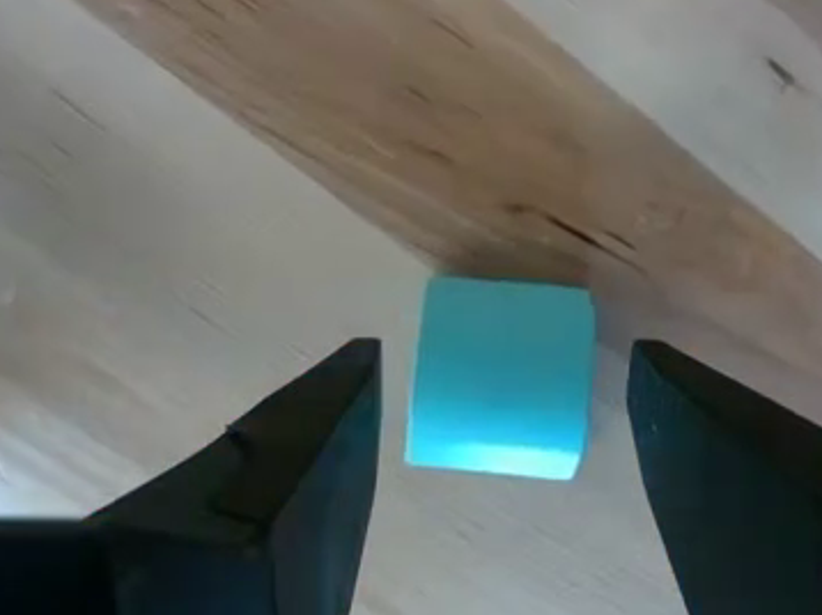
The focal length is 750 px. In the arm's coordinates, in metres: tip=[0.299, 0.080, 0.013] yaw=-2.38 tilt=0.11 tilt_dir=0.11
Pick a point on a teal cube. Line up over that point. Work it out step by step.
Teal cube: pixel (499, 379)
Going straight down, the gripper lands at: (519, 340)
Offset right in the image ≈ -0.003 m
Offset up in the image ≈ -0.006 m
Image right, in the arm's axes = (cos(yaw), sin(yaw)) = (cos(-2.38), sin(-2.38)) = (-0.724, -0.690)
Image up, in the arm's axes = (-sin(yaw), cos(yaw)) = (0.690, -0.724)
Move = offset right × image right + offset up × image up = -0.003 × (-0.724, -0.690) + (-0.006) × (0.690, -0.724) = (-0.002, 0.006) m
Goal = tip + move = (0.299, 0.080) + (-0.002, 0.006) = (0.297, 0.086) m
Length of the move = √((-0.002)² + 0.006²) = 0.006 m
Lined up before moving (within 0.02 m)? 0.006 < 0.02, so yes
